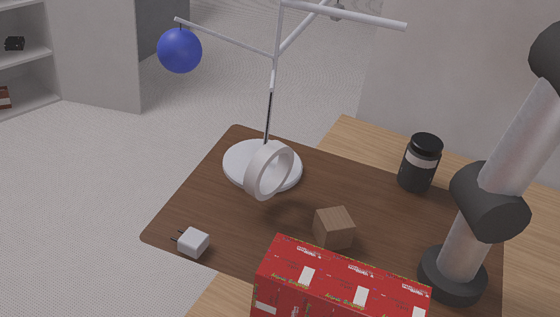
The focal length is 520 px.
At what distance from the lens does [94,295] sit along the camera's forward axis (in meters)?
1.634

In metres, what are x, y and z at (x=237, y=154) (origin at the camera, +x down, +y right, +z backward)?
(-0.008, -0.079, -0.956)

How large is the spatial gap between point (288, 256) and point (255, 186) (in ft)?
0.885

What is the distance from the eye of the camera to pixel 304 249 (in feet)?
1.792

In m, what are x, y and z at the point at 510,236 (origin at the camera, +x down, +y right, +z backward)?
(0.101, 0.301, -0.673)

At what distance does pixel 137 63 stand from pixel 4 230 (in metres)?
0.874

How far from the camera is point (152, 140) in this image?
7.488ft

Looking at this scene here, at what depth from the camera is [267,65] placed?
2.941m

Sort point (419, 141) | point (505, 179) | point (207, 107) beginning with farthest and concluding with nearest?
point (207, 107), point (419, 141), point (505, 179)

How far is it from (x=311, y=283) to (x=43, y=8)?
209.3 cm

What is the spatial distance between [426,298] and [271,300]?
156 mm

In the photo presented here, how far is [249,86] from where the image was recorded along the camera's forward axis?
2.738 m

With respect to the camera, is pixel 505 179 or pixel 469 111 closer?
pixel 505 179

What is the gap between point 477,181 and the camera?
26.35 inches

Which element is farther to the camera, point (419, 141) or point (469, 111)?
point (469, 111)

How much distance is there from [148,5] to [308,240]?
2.215 m

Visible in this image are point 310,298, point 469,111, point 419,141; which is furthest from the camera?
point 469,111

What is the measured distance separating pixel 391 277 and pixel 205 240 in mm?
332

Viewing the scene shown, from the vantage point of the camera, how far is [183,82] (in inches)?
106.04

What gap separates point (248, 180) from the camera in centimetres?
79.7

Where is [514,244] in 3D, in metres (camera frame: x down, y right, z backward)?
(0.146, 0.396, -0.872)

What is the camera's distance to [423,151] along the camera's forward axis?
0.887 metres
